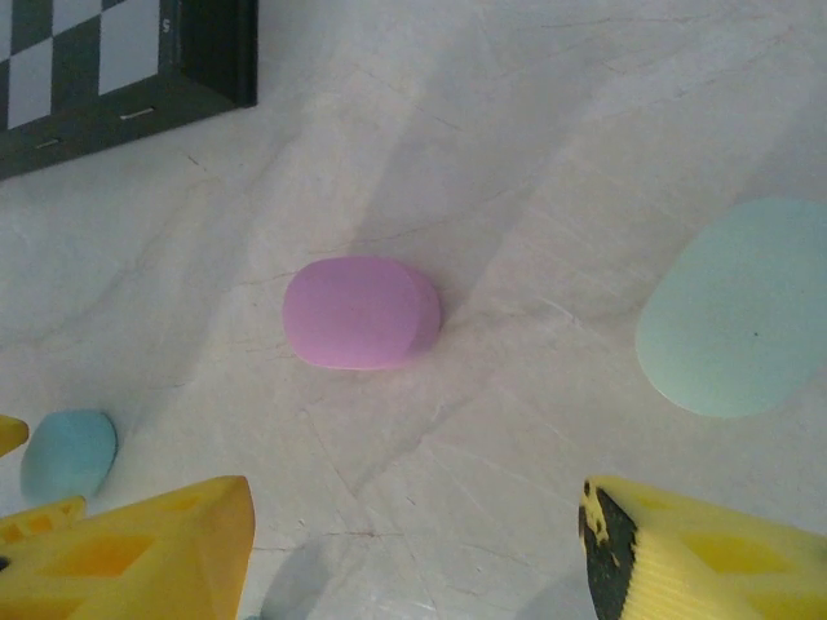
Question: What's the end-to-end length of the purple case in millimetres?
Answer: 62 millimeters

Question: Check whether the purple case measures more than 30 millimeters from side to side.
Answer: yes

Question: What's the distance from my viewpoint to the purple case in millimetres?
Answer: 178 millimeters

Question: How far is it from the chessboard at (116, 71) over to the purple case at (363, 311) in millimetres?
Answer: 167 millimeters

